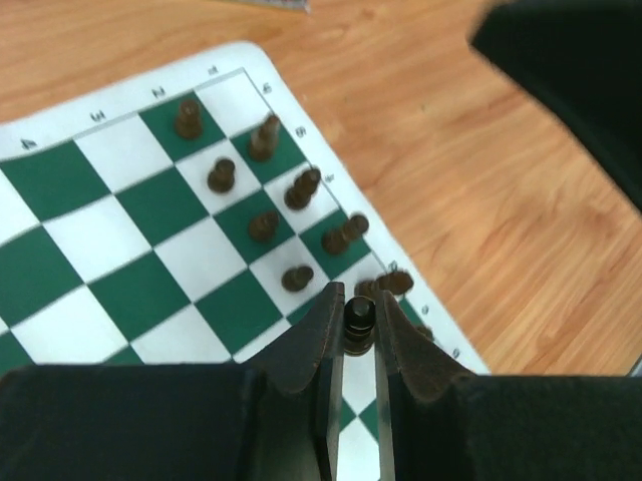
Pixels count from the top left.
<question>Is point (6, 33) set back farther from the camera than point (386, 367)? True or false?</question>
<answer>True.</answer>
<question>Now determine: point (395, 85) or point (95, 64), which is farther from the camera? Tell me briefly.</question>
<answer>Point (395, 85) is deeper.</answer>
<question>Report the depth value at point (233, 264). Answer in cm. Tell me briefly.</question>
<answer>25.8 centimetres.</answer>
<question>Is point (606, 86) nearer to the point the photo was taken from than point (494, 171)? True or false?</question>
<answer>True.</answer>
